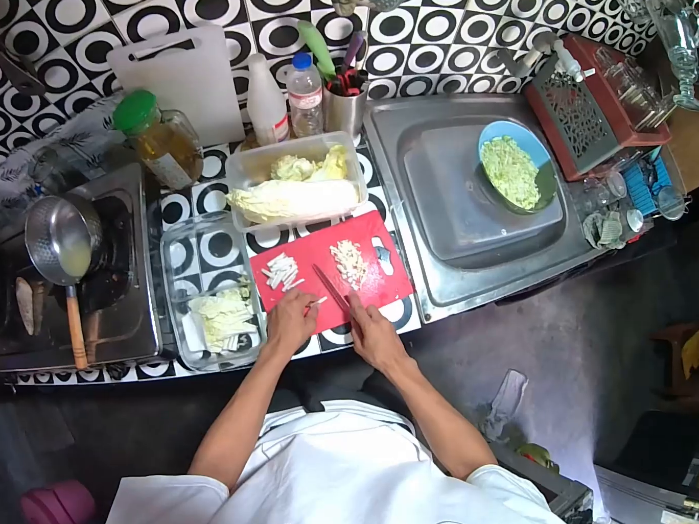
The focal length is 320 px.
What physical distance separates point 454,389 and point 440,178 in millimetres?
1162

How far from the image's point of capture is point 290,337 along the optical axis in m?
0.494

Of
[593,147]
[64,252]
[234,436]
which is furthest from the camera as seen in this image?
[593,147]

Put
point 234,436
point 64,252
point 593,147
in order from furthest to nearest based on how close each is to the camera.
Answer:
1. point 593,147
2. point 64,252
3. point 234,436

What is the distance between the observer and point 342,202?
0.566 meters

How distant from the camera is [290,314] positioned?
502mm

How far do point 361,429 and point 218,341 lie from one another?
1.010 feet

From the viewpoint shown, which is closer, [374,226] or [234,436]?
[234,436]

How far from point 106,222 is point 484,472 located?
76.7 cm

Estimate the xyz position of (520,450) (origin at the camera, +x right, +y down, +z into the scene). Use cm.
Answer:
(91.2, 95.5, 122.8)

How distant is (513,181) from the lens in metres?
0.595

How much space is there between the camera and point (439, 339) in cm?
140.2

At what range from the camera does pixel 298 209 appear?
1.718 feet

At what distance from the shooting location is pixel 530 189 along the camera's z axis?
23.21 inches

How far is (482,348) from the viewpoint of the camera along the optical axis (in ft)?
4.660

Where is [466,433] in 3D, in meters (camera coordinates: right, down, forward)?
(0.175, 0.245, 0.384)

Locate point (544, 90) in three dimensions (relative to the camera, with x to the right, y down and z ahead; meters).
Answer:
(0.556, -0.457, 0.647)

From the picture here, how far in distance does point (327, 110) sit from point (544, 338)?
5.325 feet

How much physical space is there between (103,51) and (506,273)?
87.3cm

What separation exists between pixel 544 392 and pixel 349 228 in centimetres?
156.4

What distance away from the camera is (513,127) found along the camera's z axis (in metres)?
0.604

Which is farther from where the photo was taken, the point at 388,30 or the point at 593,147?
the point at 593,147

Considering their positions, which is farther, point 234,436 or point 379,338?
point 379,338
